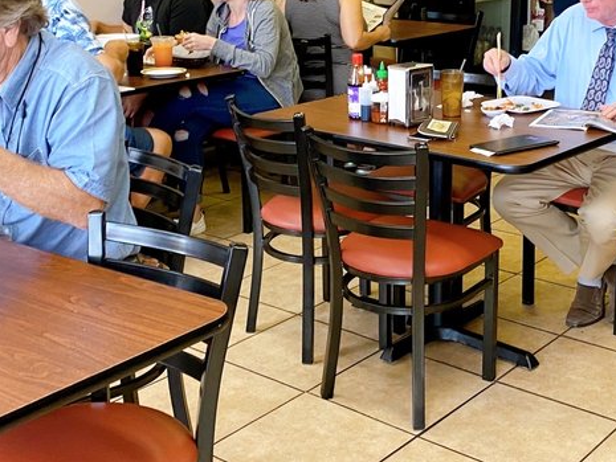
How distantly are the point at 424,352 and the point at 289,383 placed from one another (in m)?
0.44

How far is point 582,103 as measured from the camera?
10.9ft

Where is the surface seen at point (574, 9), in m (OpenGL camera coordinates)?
(0.96, 0.79, -3.38)

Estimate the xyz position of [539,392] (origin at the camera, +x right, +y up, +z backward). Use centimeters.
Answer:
(70, -48, -294)

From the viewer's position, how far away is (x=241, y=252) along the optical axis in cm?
172

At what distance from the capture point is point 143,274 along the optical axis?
6.26 feet

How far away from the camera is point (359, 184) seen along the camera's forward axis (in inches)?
101

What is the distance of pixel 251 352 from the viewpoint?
3.27 meters

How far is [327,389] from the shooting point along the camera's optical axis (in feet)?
9.60

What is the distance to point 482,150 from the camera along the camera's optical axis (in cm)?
268

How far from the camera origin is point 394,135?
293cm

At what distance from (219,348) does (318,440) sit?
1098 mm

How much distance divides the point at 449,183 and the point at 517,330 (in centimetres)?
61

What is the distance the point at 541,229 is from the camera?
329 cm

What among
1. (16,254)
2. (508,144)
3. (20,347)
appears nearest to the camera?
(20,347)

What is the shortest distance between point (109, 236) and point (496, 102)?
1706mm

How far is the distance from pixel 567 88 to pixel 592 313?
0.80m

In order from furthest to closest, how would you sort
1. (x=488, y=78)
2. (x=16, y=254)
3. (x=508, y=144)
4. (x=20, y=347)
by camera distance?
(x=488, y=78), (x=508, y=144), (x=16, y=254), (x=20, y=347)

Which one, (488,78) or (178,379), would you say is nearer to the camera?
(178,379)

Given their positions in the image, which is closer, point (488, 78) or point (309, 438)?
point (309, 438)

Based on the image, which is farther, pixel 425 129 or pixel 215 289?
pixel 425 129

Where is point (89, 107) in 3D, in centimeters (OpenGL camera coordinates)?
(-46, 26, -207)

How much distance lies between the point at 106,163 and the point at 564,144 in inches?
52.7
